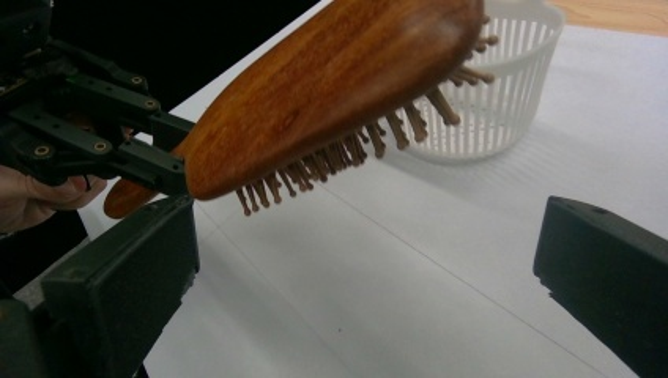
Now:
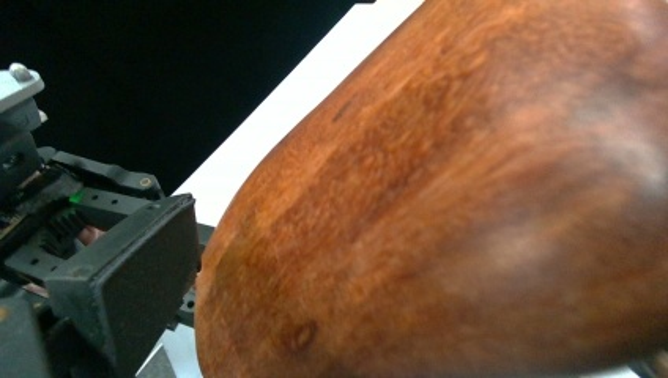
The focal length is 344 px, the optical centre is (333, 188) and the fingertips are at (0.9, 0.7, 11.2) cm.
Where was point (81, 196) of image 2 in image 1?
[77, 78]
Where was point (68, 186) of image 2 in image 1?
[67, 67]
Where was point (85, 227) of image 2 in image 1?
[71, 110]
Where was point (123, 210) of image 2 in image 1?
[116, 95]
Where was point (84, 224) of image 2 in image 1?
[74, 105]
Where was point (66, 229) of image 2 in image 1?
[58, 105]
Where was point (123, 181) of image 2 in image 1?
[117, 75]
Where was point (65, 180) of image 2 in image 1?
[64, 61]
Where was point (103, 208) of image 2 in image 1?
[98, 91]
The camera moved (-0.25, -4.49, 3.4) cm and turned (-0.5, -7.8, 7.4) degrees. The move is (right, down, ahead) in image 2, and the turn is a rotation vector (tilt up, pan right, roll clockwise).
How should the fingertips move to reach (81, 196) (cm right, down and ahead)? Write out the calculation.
In image 1: (77, 78)
Lens distortion: small
Corrected for the turn = (77, 78) rotated by (0.5, 7.8, -7.4) degrees = (132, 113)
Disparity in y = 113 − 196 = -83 px
Pixels from centre = 113 − 188 = -75 px
Depth = (focal length × move down − pixels from centre × move ahead) ÷ disparity = (344 × (-4.49) − (-75) × 3.4) ÷ (-83) = (-1544.56 − (-255)) ÷ (-83) = -1289.56 ÷ (-83) = 15.5 cm
Right of the camera = (x − centre x) × depth ÷ focal length = (81 − 333) × 15.5 ÷ 344 = -11.4 cm
Down from the camera = (y − centre y) × depth ÷ focal length = (196 − 188) × 15.5 ÷ 344 = 0.4 cm
Offset = (right, down, depth) − fingertips = (-11.4, 0.4, 15.5) − (0.9, 0.7, 11.2) = (-12.3, -0.3, 4.3) cm
Would closing now pinch that exact spot? no
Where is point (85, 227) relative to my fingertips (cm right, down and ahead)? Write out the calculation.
In image 1: (71, 110)
Lens distortion: small
Corrected for the turn = (71, 110) rotated by (0.5, 7.8, -7.4) degrees = (131, 142)
Disparity in y = 142 − 227 = -85 px
Pixels from centre = 142 − 188 = -46 px
Depth = (focal length × move down − pixels from centre × move ahead) ÷ disparity = (344 × (-4.49) − (-46) × 3.4) ÷ (-85) = (-1544.56 − (-156.4)) ÷ (-85) = -1388.16 ÷ (-85) = 16.3 cm
Right of the camera = (x − centre x) × depth ÷ focal length = (85 − 333) × 16.3 ÷ 344 = -11.8 cm
Down from the camera = (y − centre y) × depth ÷ focal length = (227 − 188) × 16.3 ÷ 344 = 1.8 cm
Offset = (right, down, depth) − fingertips = (-11.8, 1.8, 16.3) − (0.9, 0.7, 11.2) = (-12.7, 1.1, 5.1) cm
Would closing now pinch that exact spot? no
